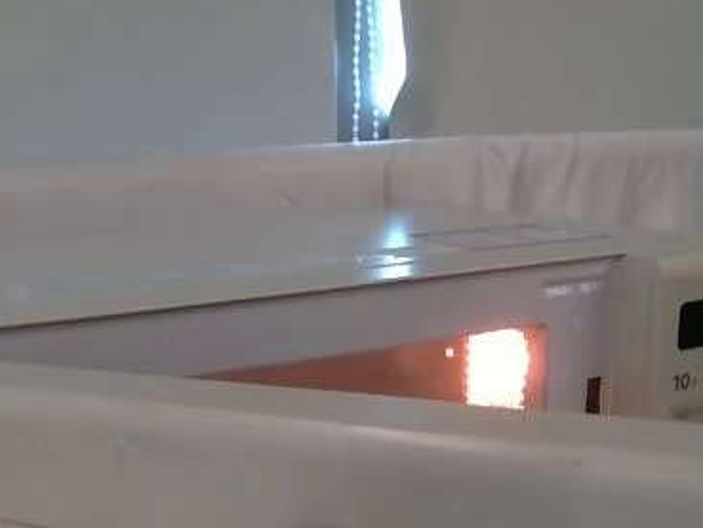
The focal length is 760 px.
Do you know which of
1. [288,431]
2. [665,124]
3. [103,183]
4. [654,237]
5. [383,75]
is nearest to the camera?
[288,431]

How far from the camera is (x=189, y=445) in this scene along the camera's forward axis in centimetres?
17.6

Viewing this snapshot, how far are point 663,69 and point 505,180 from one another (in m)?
0.464

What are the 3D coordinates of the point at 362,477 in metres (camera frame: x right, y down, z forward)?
(0.002, 0.049, 0.172)

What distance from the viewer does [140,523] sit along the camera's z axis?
179mm

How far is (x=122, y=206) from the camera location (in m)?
0.553

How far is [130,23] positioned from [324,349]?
591mm

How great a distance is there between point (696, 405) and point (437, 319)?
6.45 inches

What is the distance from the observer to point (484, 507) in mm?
169

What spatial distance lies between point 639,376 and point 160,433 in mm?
265

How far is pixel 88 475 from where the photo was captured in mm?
179

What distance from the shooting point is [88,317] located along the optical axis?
0.252 meters

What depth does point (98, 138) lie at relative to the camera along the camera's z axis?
2.493 ft

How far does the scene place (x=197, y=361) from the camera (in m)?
0.263

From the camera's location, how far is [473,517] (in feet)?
0.557

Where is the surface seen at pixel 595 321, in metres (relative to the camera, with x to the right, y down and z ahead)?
(0.113, 0.027, 0.366)

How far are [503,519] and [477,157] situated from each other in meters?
0.554

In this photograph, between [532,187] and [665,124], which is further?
[665,124]

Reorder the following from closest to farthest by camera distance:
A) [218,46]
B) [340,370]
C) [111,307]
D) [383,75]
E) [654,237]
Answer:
[111,307]
[340,370]
[654,237]
[218,46]
[383,75]

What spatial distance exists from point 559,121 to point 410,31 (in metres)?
0.238

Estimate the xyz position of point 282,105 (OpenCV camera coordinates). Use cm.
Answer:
(-7.8, -17.7, 85.0)

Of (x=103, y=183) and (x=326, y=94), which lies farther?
(x=326, y=94)
